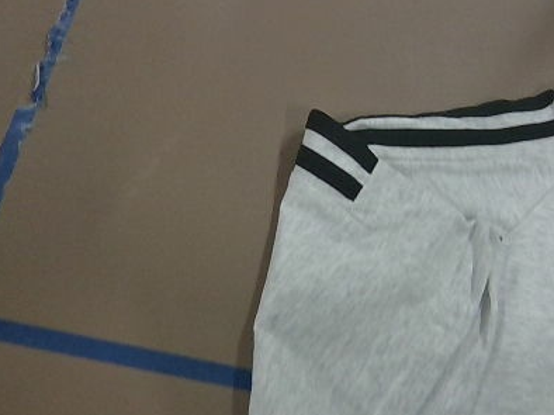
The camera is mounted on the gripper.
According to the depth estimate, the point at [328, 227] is 36.5 cm from the camera.
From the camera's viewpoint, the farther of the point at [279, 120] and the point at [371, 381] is the point at [279, 120].
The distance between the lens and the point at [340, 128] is 38.9 cm.
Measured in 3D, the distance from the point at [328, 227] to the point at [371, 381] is 8.7 cm.
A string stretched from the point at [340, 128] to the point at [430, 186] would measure 6.4 cm.
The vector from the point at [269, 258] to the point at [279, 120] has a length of 8.6 cm.
